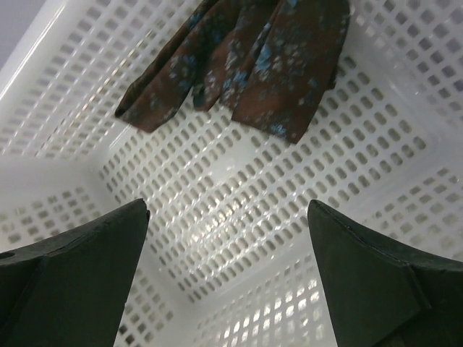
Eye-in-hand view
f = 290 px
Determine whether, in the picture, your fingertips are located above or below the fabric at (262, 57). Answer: Below
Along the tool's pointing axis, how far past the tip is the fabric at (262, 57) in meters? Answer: 0.080 m
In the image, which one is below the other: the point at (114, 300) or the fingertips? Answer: The point at (114, 300)
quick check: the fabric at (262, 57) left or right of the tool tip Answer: Right
